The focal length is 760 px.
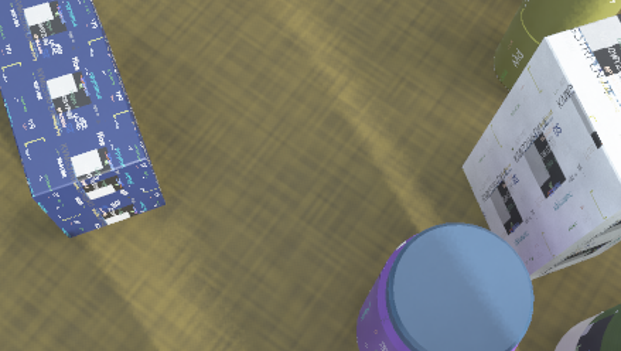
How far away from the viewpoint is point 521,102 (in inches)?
15.82

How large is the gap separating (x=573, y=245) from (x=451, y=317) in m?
0.095

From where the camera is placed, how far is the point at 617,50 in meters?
0.357

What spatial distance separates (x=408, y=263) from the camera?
35.9 centimetres

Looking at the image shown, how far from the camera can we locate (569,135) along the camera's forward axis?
1.194ft

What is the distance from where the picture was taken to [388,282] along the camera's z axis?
361 mm

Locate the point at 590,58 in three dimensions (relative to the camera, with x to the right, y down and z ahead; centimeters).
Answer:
(13.1, -5.5, 35.5)

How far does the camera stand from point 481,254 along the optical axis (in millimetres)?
362

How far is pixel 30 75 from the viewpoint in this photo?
436 mm

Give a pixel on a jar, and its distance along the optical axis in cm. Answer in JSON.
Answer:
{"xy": [444, 309], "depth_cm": 35.2}

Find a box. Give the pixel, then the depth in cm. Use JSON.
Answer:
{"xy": [68, 106], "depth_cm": 43.1}

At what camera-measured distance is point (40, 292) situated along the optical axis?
473 mm

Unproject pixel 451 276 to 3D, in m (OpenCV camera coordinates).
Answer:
(0.067, 0.048, 0.358)
